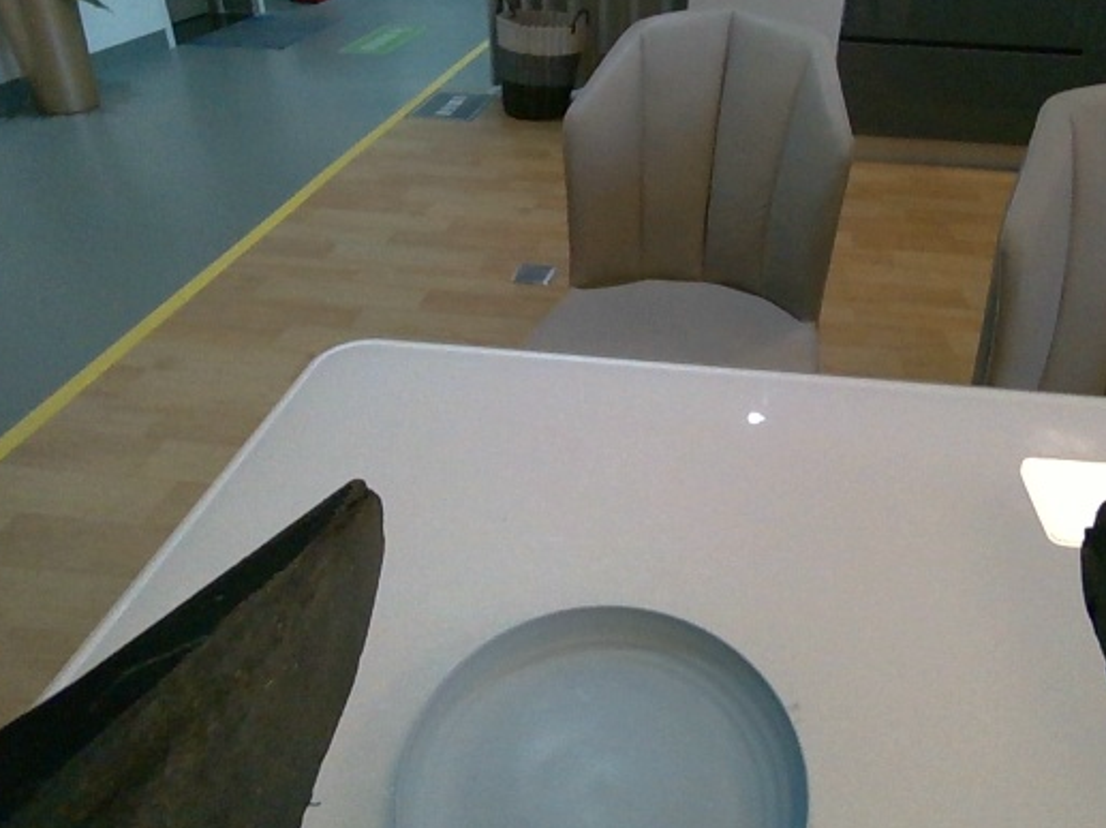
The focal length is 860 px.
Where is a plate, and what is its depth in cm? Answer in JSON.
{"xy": [602, 722], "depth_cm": 45.8}
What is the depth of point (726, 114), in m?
1.207
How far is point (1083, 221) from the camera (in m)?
1.038
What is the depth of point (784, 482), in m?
0.652
